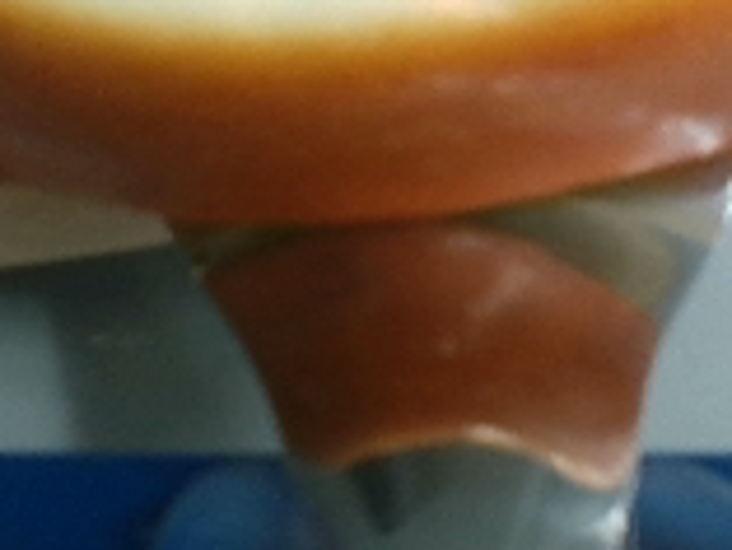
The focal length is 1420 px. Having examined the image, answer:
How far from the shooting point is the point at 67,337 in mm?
98

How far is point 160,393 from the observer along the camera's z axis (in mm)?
98

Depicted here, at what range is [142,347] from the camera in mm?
99

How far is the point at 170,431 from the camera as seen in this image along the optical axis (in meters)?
0.097

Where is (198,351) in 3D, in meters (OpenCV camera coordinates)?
(-0.012, 0.005, 0.099)

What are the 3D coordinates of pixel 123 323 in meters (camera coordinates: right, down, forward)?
(-0.017, 0.003, 0.099)

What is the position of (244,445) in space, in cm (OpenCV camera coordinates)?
(-0.8, 1.2, 9.7)

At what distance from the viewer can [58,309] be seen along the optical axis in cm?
9.9

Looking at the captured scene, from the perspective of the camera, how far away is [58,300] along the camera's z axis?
0.099m

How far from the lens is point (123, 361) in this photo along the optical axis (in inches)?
3.87

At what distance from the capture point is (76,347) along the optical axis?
98 millimetres

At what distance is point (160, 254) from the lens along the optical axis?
0.101m
